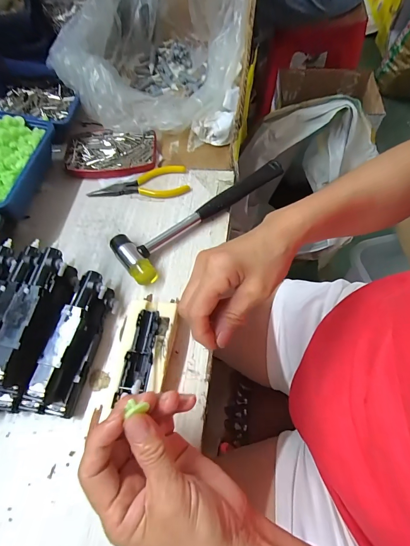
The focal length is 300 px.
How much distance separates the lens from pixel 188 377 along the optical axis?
272 mm

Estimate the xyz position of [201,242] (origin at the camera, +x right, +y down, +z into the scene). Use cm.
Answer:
(-0.4, -3.6, 34.3)

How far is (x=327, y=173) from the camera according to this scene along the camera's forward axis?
625 mm

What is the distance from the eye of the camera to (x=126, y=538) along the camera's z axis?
163 millimetres

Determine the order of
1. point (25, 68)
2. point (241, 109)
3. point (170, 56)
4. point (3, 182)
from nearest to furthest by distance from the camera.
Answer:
point (3, 182) < point (241, 109) < point (25, 68) < point (170, 56)

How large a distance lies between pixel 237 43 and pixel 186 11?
0.168 metres

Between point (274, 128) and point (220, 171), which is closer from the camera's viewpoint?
point (220, 171)

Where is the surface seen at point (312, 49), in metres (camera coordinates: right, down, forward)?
(0.396, -0.822, 1.090)

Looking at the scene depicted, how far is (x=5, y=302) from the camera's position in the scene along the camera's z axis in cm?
25.3

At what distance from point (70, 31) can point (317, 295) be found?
47.0cm

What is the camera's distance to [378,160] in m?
0.300

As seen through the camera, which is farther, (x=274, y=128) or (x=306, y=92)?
(x=306, y=92)

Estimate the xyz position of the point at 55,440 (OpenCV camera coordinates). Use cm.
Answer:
(-12.7, 14.2, 25.2)

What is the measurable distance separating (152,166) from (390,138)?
5.188 feet

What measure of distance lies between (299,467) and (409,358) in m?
0.213

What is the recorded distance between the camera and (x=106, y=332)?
29.4 cm

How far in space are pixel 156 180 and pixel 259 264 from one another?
0.233 metres

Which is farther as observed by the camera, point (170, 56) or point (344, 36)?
point (344, 36)

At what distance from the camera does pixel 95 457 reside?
0.551ft

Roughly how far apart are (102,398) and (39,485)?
7.6 centimetres

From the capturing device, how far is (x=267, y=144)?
55.8cm

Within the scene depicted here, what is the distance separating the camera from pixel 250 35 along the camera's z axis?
37.0cm

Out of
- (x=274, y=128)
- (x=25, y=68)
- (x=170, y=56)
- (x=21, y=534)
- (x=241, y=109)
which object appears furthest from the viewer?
(x=274, y=128)
